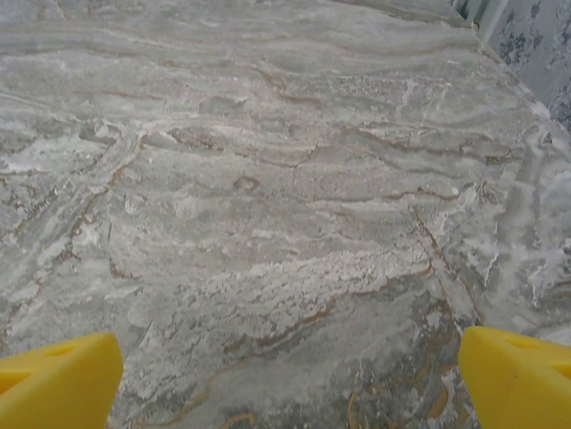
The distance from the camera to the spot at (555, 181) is 21.7 centimeters.
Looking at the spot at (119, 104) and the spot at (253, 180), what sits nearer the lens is the spot at (253, 180).
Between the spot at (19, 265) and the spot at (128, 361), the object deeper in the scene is the spot at (19, 265).
